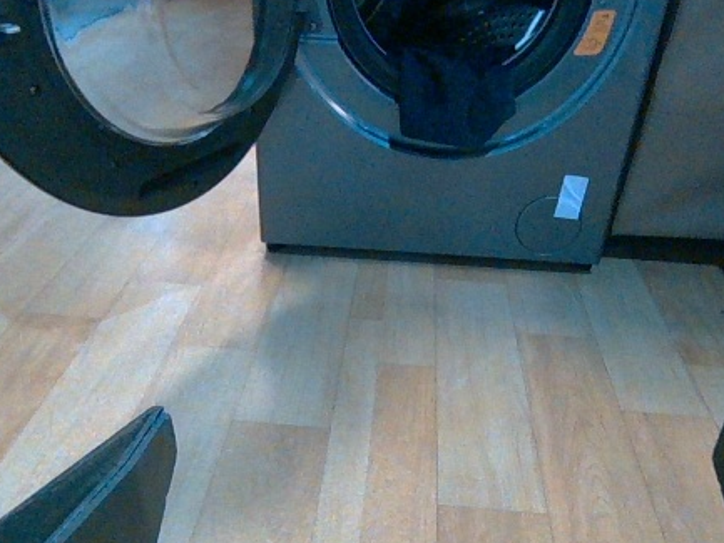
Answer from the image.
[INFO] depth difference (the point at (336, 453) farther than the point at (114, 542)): 755 mm.
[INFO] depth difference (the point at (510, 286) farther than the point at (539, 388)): 216 mm.
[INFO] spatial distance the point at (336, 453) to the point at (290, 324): 279 mm.
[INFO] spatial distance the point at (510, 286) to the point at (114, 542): 1130 mm.
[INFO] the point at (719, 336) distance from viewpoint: 1072 mm.
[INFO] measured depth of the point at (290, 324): 1061 mm.
